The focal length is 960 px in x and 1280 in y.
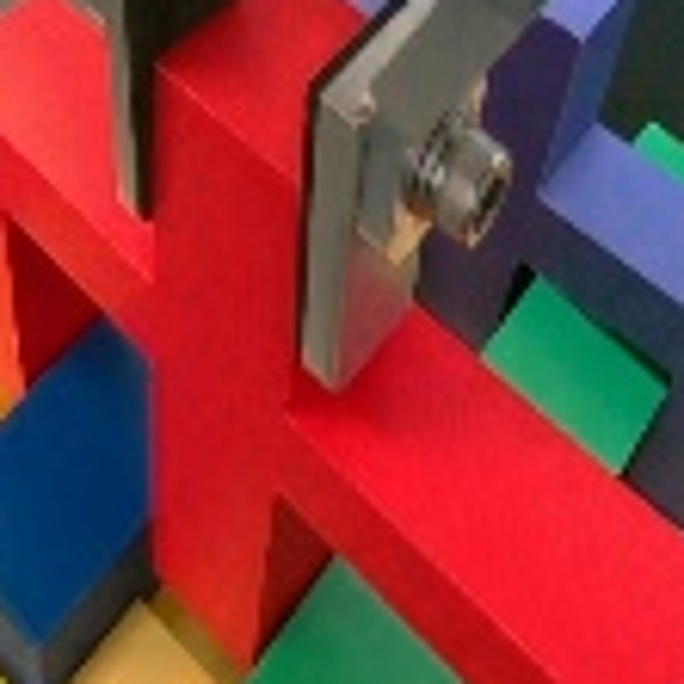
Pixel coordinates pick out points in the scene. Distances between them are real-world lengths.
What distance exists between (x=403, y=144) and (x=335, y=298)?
23 millimetres

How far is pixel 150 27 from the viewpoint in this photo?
0.13 metres

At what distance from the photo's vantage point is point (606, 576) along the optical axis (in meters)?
0.14

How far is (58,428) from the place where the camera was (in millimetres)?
213

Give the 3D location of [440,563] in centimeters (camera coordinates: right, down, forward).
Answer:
(1.4, 2.4, 13.8)

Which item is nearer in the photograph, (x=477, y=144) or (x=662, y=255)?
(x=477, y=144)

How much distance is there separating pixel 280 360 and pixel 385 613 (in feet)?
0.24

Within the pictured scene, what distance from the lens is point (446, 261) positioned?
27.2cm

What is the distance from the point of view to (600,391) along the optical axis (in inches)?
9.38

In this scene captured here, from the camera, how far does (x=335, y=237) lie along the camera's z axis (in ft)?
0.40

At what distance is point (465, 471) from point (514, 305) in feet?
0.42

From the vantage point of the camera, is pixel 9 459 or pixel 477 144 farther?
pixel 9 459

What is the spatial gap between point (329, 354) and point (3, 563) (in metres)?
0.10

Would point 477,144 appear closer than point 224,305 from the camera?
Yes

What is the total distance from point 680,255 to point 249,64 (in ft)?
0.46

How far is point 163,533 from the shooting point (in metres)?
0.20

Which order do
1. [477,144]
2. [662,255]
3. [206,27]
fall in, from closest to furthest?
[477,144], [206,27], [662,255]

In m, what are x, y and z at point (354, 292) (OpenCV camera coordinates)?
(0.001, -0.005, 0.129)

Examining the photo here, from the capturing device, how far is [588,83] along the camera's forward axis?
242mm

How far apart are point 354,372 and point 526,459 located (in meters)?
0.03

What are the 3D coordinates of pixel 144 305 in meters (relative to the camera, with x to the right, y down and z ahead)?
(-0.034, -0.005, 0.163)

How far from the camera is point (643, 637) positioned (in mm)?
137

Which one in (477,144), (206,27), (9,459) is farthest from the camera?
(9,459)
